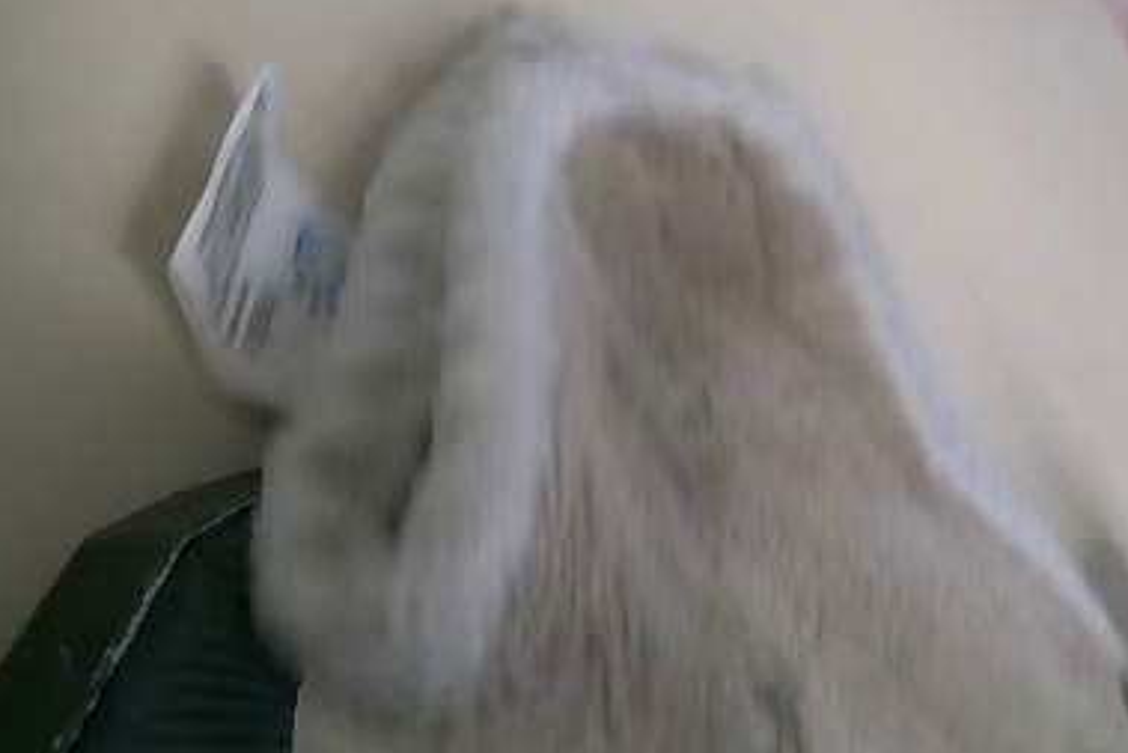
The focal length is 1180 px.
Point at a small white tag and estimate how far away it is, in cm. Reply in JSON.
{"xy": [248, 236], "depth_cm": 9.4}
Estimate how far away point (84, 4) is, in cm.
9.3
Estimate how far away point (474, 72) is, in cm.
11.5
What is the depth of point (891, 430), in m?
0.151
